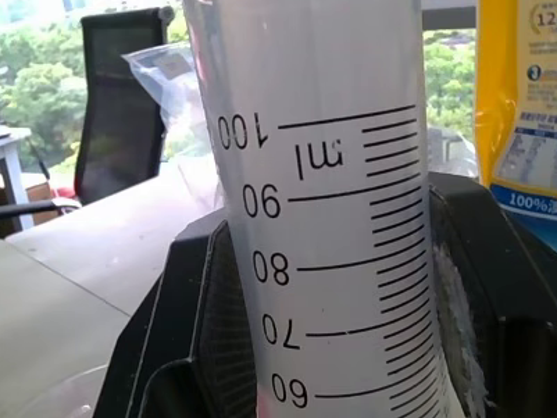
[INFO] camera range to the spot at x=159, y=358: 0.063 m
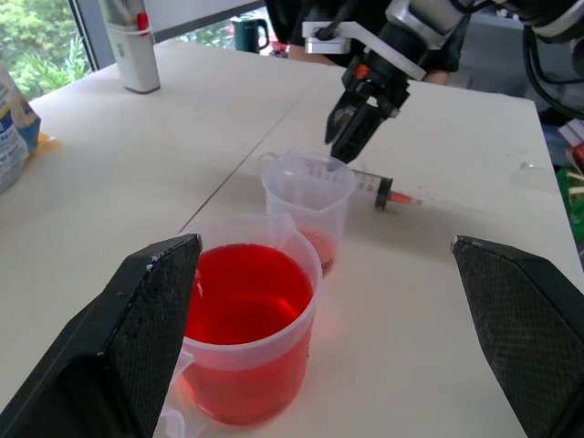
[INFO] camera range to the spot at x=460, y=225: 0.378 m
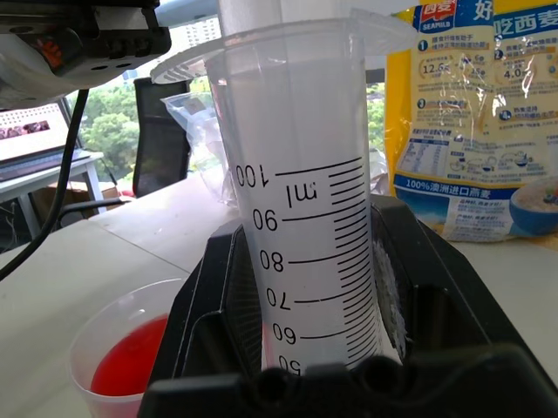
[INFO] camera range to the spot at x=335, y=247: 0.075 m
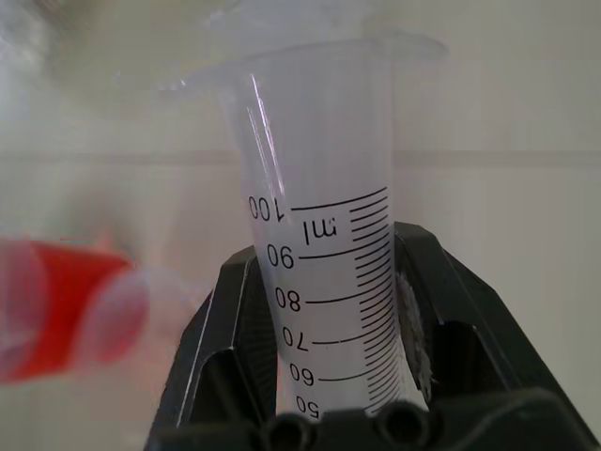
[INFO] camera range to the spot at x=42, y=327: 0.190 m
